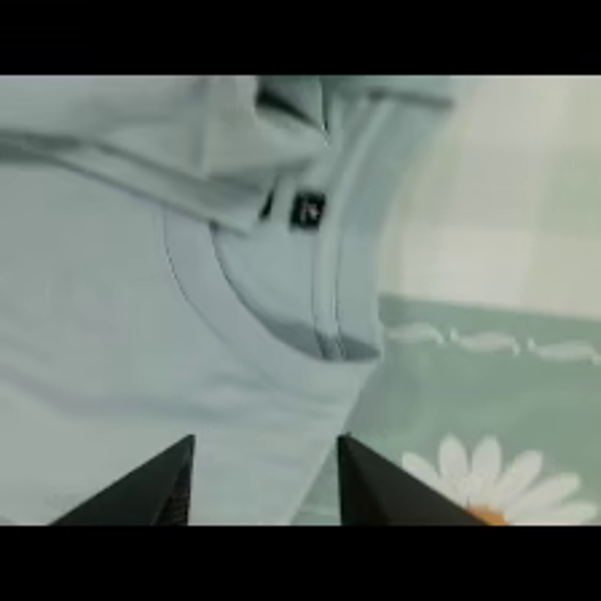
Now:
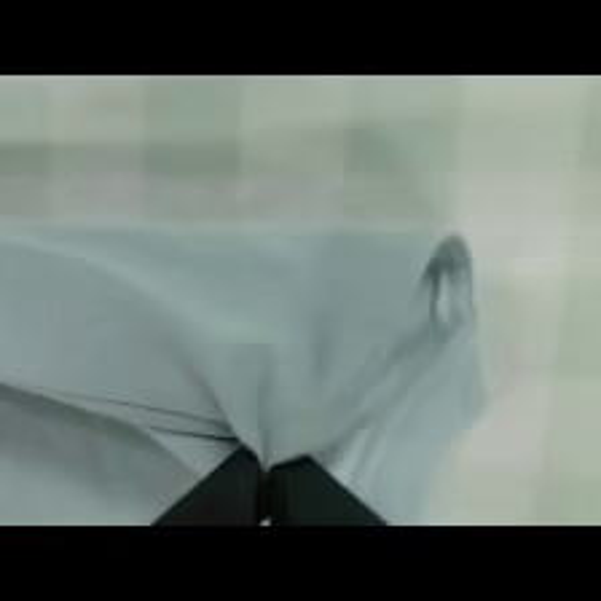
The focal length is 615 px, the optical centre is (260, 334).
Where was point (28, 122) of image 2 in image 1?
out of view
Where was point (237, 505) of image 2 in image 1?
on the gripper
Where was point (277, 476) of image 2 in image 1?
on the gripper
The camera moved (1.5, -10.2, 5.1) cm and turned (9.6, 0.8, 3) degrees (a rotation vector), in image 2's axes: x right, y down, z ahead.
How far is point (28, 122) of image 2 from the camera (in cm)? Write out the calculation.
Match in image 1: out of view, so can't triangulate
Depth by eye: about 26.1 cm
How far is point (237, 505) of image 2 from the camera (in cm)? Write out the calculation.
Match in image 1: it moves with the camera, so can't triangulate
Depth by eye: about 14.1 cm
